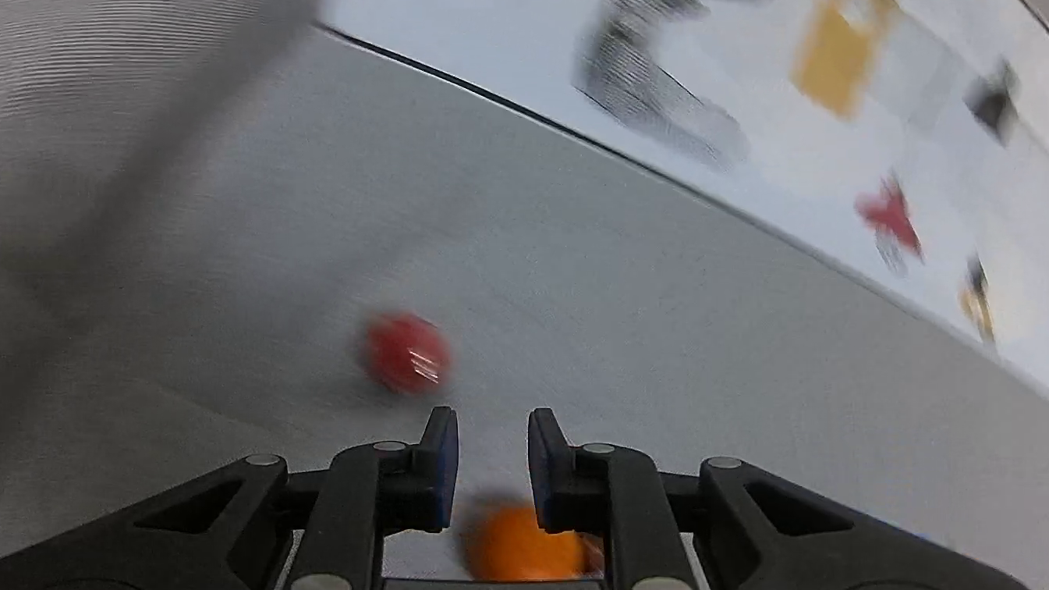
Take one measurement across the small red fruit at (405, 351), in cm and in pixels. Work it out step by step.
Actual size ≈ 3.1 cm
Endpoints: (405, 313), (405, 393)
Size in pixels = 393 − 313 = 80 px
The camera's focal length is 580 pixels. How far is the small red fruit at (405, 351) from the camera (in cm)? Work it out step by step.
Depth = focal length × actual size / size in pixels = 580 × 3.1 / 80 = 22.5 cm
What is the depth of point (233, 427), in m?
0.196
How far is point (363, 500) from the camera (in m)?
0.082
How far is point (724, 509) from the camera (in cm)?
7.9
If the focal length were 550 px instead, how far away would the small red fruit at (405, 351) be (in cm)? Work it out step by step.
Depth = focal length × actual size / size in pixels = 550 × 3.1 / 80 = 21.3 cm
